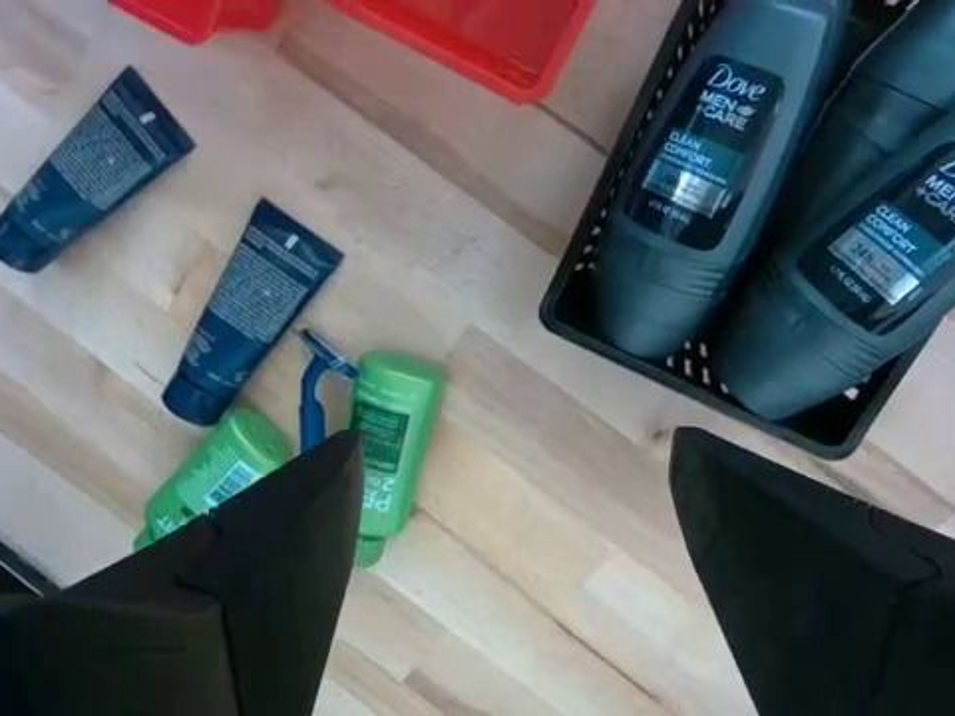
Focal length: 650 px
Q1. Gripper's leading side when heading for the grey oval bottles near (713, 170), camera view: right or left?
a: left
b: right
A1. b

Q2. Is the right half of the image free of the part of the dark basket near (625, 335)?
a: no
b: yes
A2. a

